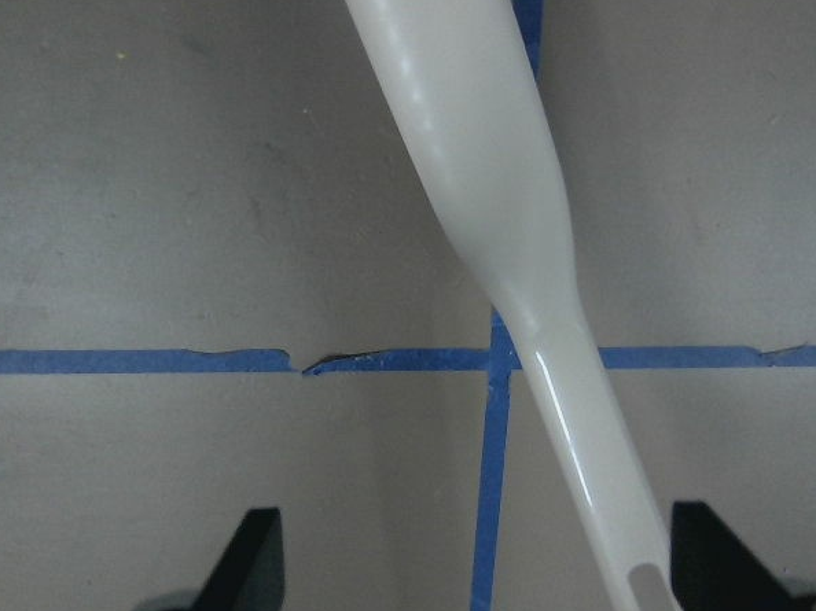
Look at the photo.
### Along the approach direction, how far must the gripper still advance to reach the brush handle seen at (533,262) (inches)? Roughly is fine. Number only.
1

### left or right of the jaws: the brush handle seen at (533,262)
right

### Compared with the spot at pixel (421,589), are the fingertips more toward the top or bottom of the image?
top

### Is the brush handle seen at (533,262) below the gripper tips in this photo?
no

